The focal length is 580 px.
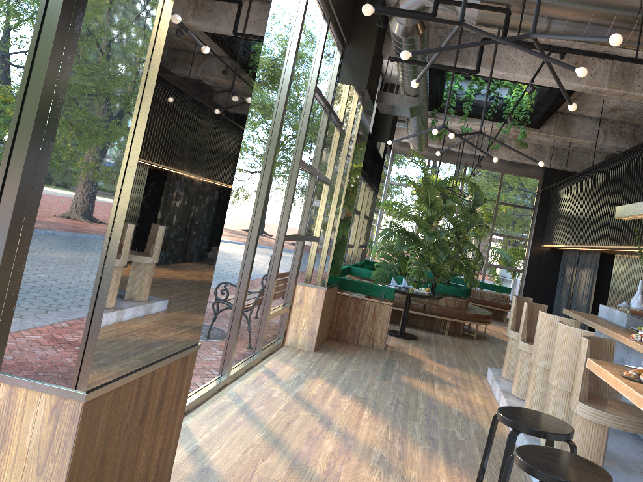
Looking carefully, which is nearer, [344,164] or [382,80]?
[344,164]

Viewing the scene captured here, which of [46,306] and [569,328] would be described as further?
[569,328]

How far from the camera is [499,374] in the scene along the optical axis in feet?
22.8

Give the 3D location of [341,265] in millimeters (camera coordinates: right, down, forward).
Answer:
(276, 334, 7961)

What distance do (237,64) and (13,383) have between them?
1661 millimetres

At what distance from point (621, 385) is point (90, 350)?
2.38 meters

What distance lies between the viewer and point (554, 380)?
4.46m

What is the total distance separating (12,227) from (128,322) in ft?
1.79

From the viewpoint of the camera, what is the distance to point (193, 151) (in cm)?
260

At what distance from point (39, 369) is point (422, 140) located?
994cm

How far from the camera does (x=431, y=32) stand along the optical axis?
7.56m

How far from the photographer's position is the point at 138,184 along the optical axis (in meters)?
2.21

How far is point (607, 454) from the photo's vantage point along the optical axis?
4.62 metres

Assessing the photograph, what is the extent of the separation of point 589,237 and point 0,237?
996 centimetres

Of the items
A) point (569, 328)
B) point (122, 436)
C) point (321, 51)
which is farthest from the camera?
point (321, 51)

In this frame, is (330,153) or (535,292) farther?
(535,292)

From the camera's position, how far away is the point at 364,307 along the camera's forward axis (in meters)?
7.99

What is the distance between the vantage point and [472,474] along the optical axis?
413 cm

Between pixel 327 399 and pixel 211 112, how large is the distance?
3.35 metres

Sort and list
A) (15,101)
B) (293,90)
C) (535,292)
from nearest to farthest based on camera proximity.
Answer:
1. (15,101)
2. (293,90)
3. (535,292)

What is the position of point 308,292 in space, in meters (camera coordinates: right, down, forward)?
(-0.15, 0.62, 7.10)

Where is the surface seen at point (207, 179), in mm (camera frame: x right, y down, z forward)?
(-544, -297, 2826)

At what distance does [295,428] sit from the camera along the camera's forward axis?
4.45m
